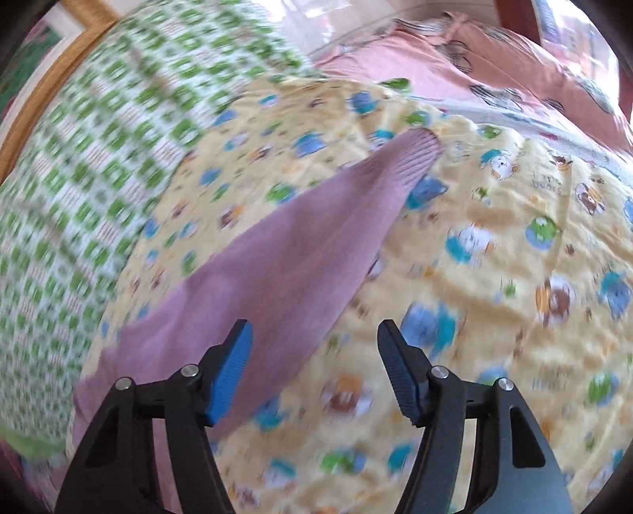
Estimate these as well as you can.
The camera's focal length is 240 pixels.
Operator: Depth estimate for the spot at pixel (x=177, y=351), please. I need it in cm. Number only.
Robot: 17.6
Operator: At what distance from the camera does the spot at pixel (x=156, y=291) appear (cm)? Number only.
Robot: 22.8
Operator: Please report how much more distance separates the camera from the spot at pixel (x=218, y=431) than from the spot at pixel (x=362, y=436). I need it in cm. Number only.
Robot: 3.4
Operator: Determine the distance from the spot at pixel (x=177, y=351) to the spot at pixel (x=156, y=291). I need it in cm. Number only.
Robot: 8.8
